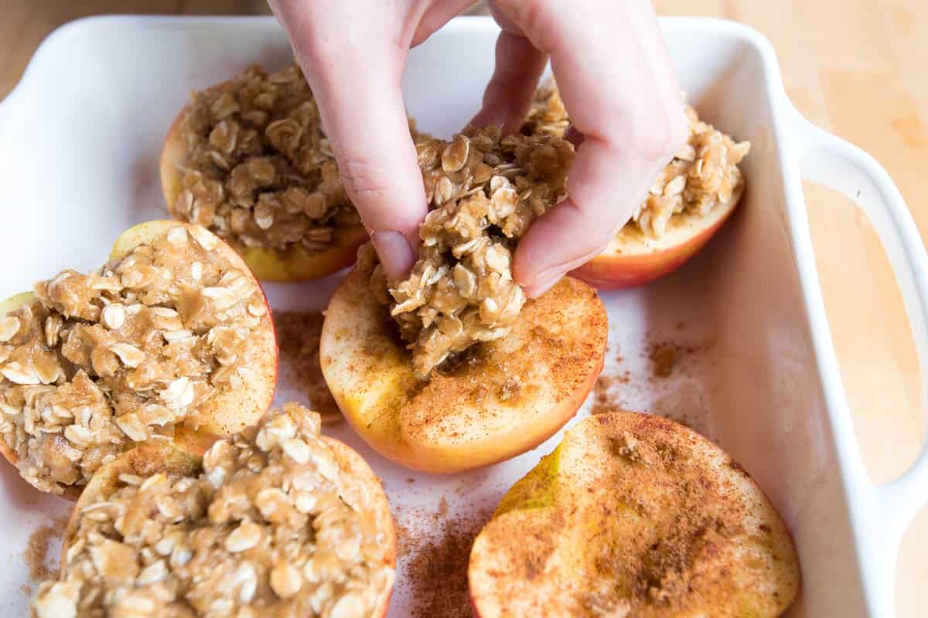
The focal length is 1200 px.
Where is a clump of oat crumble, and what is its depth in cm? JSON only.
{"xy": [472, 238], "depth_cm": 29.3}
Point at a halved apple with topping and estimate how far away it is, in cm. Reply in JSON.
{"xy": [467, 388], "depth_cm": 31.6}
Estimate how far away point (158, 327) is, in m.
0.306
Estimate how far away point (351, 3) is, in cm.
26.6
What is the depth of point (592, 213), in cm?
28.6
